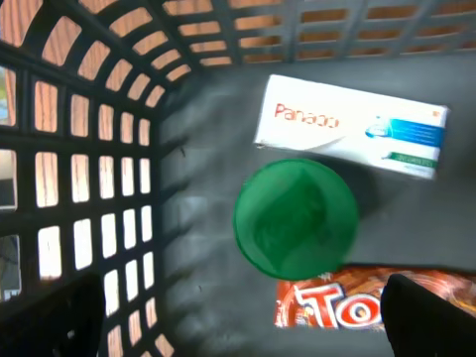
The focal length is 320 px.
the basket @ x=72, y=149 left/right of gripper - Left.
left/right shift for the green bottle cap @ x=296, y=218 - 27 mm right.
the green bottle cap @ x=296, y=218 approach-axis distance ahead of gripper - 66 mm.
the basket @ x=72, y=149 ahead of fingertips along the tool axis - 81 mm.
